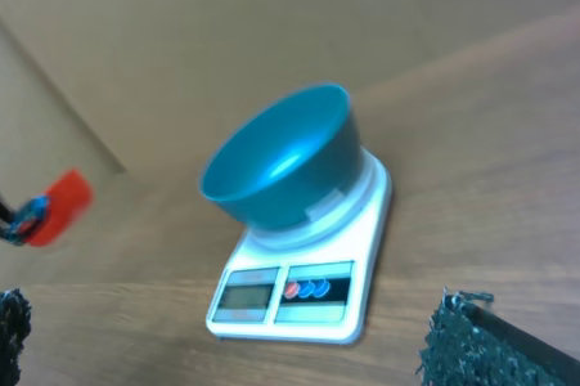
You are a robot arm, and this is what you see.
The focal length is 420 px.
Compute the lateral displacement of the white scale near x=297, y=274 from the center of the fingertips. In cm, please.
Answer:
Probably 5.4 centimetres to the right.
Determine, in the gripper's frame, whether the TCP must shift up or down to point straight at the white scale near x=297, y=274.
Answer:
Move down.
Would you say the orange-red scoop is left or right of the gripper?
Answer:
Going by the photo, left.
